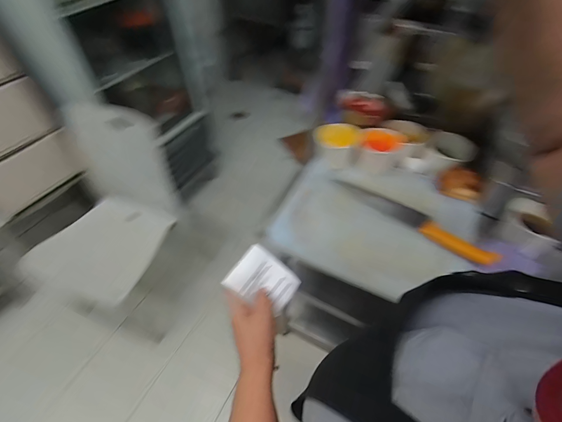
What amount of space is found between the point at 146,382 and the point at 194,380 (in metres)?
0.202

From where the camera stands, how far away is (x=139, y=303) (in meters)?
1.336

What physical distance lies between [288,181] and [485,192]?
1.199 metres

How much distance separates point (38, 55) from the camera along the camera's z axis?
94.3 centimetres

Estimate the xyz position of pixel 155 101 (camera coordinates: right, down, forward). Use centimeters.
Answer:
(-62.9, -54.9, 148.8)

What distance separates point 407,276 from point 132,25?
1315mm

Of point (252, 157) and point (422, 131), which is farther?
point (252, 157)

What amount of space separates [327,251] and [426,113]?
1.647ft

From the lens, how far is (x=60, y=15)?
34.82 inches

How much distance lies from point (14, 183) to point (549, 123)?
1477 mm

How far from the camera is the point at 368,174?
28.46 inches

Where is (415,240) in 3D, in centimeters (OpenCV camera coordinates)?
(27.9, 6.2, 61.3)

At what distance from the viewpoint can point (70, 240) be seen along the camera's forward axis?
115.6cm

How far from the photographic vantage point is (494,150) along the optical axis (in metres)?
0.645

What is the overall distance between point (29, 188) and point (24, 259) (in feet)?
0.867

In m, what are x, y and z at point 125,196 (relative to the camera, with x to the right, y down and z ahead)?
(-0.625, -0.059, 1.189)

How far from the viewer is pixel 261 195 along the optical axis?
69.38 inches

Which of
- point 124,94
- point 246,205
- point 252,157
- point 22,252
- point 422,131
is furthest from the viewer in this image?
point 252,157

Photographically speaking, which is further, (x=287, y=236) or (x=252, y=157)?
(x=252, y=157)

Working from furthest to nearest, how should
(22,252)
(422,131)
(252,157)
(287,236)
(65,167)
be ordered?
(252,157) → (22,252) → (65,167) → (422,131) → (287,236)

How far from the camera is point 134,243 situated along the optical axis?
4.158 feet

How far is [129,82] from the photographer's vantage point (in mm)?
1396

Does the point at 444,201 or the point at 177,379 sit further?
the point at 177,379
